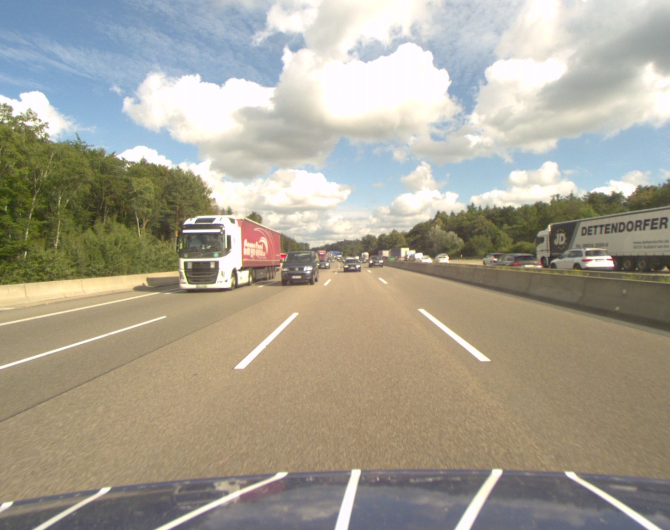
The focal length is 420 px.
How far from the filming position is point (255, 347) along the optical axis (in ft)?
26.4

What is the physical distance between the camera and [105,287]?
22.4 meters

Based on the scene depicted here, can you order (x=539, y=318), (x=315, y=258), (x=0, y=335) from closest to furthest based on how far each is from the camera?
(x=539, y=318)
(x=0, y=335)
(x=315, y=258)

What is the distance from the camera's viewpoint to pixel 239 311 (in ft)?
45.1

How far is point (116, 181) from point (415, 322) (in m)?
66.8

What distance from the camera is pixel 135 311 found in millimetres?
14789

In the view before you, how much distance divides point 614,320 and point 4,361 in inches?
491

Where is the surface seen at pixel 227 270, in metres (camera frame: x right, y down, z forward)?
(-5.27, 0.25, 20.95)

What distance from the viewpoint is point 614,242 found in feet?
92.5

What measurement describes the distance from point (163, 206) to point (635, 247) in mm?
76259

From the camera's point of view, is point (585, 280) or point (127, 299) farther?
point (127, 299)

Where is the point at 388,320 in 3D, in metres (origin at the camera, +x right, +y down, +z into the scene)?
(1.42, 1.44, 10.79)

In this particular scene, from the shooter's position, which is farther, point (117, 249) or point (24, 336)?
point (117, 249)

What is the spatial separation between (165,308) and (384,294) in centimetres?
850

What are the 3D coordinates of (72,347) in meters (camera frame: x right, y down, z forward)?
(-5.38, 1.68, 8.92)

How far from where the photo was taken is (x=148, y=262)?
6794cm

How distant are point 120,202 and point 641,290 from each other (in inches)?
3076

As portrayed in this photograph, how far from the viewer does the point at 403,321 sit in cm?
1045

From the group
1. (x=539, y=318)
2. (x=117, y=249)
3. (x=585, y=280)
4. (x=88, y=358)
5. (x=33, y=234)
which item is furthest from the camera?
(x=117, y=249)

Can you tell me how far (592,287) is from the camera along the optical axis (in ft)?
34.9

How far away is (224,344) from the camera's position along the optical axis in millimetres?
8434

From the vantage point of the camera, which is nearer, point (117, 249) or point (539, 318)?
point (539, 318)

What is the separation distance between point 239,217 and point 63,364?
16799mm
